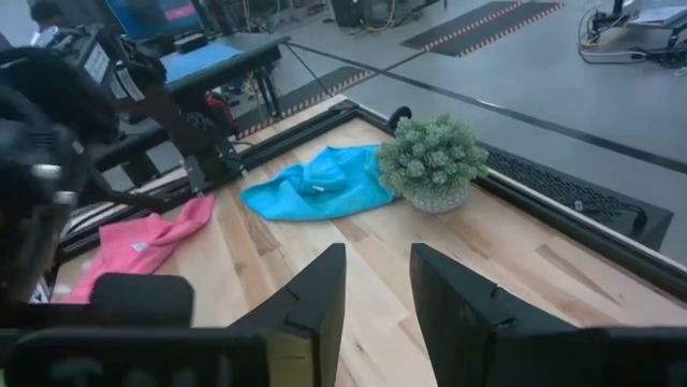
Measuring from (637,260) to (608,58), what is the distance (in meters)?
2.838

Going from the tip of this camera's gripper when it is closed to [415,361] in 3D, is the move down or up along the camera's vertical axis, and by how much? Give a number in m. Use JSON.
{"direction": "down", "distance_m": 0.161}

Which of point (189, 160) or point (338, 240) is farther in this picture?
point (189, 160)

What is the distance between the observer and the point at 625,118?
6.339ft

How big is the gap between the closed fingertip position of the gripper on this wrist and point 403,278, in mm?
373

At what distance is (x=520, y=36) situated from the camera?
10.537 ft

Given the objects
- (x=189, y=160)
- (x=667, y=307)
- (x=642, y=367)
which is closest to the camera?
(x=642, y=367)

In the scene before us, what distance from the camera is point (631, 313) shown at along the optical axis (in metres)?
0.357

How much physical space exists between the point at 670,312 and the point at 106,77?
2.030ft

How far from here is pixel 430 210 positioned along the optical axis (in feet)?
1.733

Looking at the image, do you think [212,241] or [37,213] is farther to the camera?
[212,241]

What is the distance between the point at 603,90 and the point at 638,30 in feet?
2.757

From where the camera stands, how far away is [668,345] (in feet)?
0.115

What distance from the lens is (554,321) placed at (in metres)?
0.061

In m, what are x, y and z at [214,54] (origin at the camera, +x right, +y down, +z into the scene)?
(-0.458, -0.494, 1.209)

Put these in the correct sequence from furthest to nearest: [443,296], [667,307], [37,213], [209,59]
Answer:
[209,59]
[667,307]
[37,213]
[443,296]

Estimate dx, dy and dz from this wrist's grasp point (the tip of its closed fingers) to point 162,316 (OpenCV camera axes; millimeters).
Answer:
(-88, 32, 37)

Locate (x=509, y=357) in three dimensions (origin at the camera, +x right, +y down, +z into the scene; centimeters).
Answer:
(2.5, 2.5, 5.3)

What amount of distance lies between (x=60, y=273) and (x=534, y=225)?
850 millimetres

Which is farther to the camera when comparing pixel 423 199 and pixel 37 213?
pixel 423 199

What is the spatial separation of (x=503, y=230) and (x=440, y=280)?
45.2 cm

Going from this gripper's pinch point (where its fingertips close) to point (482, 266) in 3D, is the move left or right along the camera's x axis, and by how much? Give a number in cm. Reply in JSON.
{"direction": "right", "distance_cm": 16.6}

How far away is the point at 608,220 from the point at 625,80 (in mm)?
2090

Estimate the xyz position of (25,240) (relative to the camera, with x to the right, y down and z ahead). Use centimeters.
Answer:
(-15.2, 2.1, 16.4)

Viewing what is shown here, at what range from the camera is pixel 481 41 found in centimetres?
336.1

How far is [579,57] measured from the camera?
2622mm

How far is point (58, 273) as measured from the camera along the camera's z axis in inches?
26.71
